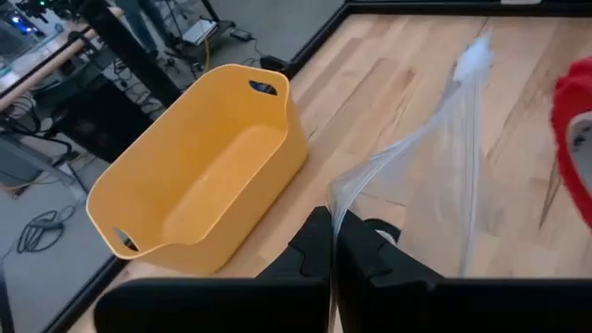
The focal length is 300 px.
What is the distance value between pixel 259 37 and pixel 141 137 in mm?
2509

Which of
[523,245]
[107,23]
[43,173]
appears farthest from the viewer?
[43,173]

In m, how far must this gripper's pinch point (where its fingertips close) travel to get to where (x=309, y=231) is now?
0.029

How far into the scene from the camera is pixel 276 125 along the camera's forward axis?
0.482 metres

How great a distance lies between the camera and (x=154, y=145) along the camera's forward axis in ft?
1.416

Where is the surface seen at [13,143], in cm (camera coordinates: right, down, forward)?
(-202.1, -18.1, 210.3)

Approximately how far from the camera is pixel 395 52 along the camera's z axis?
512mm

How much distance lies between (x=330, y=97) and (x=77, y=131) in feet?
7.312

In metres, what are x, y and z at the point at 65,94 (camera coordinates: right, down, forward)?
(-1.645, -0.526, 2.090)

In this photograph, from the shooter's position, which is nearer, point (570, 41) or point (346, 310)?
point (346, 310)

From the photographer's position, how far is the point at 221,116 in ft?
1.612

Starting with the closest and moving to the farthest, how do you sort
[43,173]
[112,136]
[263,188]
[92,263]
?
[263,188]
[92,263]
[112,136]
[43,173]

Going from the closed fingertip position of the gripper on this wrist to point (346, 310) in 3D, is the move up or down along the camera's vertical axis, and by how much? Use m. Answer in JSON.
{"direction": "down", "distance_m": 0.019}

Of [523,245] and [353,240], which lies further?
[523,245]

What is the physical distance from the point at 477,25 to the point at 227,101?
42.1 centimetres

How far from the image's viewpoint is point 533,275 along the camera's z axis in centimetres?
26.4

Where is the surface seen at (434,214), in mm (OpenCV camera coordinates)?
(148, 49, 325)

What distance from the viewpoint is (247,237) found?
0.401m

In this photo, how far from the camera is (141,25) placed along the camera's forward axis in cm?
262.0

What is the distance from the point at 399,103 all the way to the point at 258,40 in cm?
246.8

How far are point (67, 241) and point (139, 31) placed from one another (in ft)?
5.933

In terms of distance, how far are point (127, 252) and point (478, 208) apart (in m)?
0.368

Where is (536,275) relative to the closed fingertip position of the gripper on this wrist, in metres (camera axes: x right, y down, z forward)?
(0.202, 0.075, 0.153)

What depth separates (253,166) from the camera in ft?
1.548

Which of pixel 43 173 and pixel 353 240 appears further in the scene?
pixel 43 173

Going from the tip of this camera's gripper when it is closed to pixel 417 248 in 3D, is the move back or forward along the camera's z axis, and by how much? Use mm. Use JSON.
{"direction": "forward", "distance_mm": 203}

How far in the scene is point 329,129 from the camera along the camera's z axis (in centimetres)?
46.2
